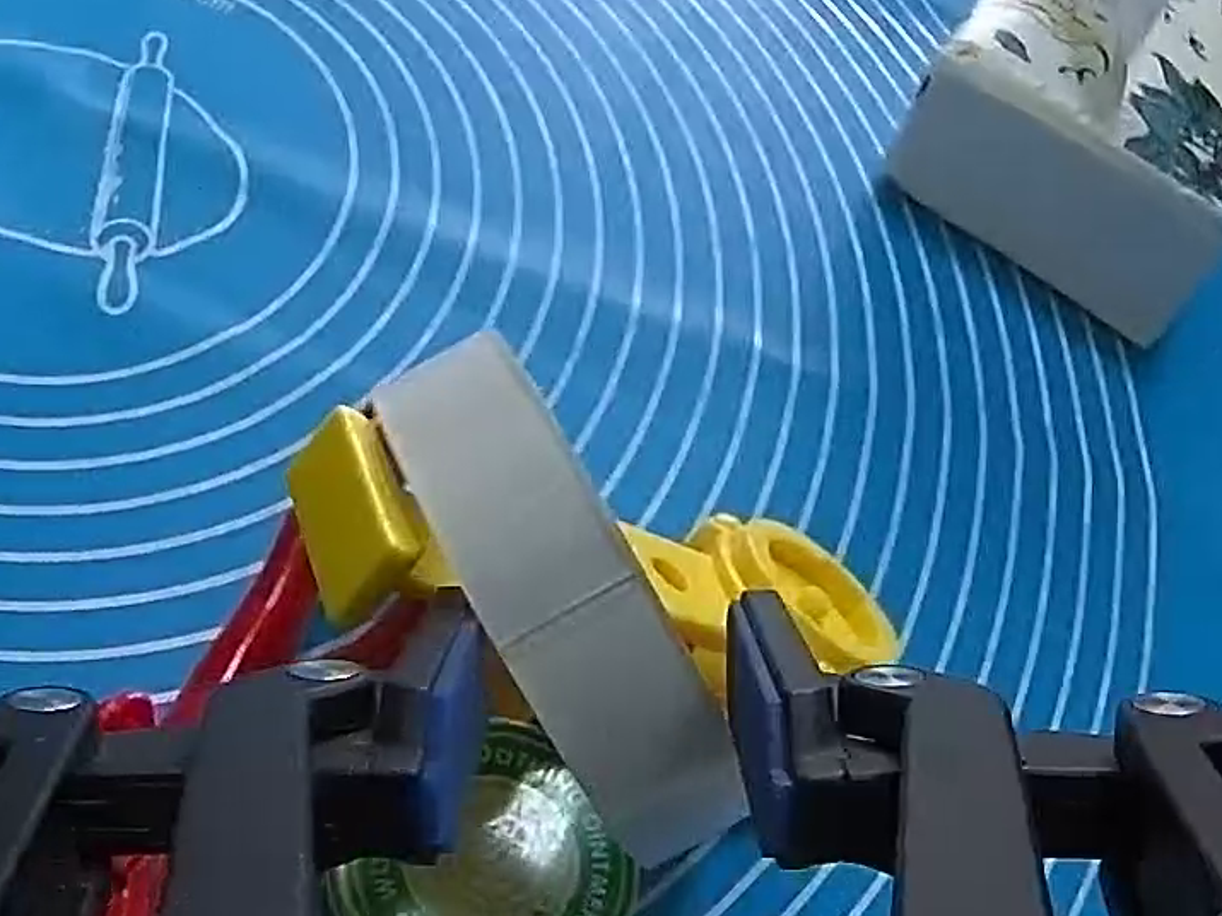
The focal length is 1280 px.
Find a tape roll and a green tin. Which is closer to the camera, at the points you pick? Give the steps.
Tape roll: at (561, 578), depth ≈ 13.1 cm
Green tin: at (486, 875), depth ≈ 18.2 cm
Depths: 13.1 < 18.2
Closer to the camera: tape roll
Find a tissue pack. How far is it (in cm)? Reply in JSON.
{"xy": [1077, 139], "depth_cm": 30.4}
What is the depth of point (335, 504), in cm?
15.1
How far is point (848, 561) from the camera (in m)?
0.262
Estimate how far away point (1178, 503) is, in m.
0.301
